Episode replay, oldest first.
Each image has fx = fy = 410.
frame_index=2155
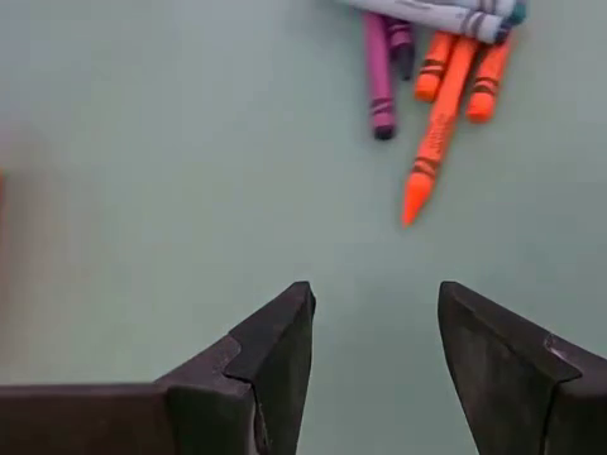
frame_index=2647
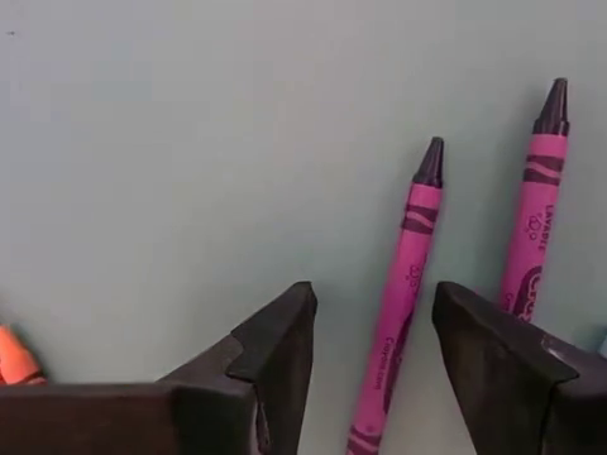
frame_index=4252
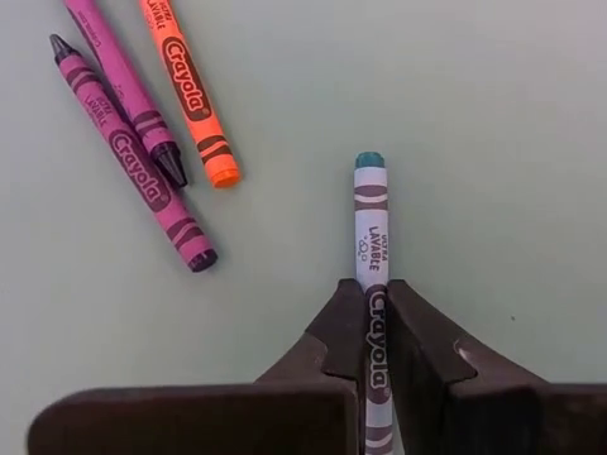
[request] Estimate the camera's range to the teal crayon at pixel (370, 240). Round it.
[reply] Around 4 inches.
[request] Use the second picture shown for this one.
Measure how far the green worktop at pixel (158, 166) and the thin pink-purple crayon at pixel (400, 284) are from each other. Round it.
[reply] Around 3 inches.
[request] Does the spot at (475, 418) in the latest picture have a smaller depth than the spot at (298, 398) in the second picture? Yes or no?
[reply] Yes.
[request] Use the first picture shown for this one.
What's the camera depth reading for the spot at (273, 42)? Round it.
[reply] Around 7 inches.
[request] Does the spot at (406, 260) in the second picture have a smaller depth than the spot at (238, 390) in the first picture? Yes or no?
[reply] No.
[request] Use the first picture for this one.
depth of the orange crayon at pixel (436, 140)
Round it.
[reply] Around 6 inches.
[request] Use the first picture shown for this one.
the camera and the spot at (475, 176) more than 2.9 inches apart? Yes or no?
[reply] Yes.
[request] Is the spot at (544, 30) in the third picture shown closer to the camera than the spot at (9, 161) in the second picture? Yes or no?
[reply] Yes.
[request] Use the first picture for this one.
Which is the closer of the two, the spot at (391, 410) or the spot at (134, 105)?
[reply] The spot at (391, 410).
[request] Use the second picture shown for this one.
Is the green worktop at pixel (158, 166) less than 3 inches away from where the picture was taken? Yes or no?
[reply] No.
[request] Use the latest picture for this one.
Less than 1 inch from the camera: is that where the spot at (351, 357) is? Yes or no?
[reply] No.
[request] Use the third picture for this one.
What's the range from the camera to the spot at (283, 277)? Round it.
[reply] Around 4 inches.
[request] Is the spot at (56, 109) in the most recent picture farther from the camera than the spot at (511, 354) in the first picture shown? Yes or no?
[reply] Yes.
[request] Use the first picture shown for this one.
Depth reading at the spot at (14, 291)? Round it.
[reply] Around 8 inches.
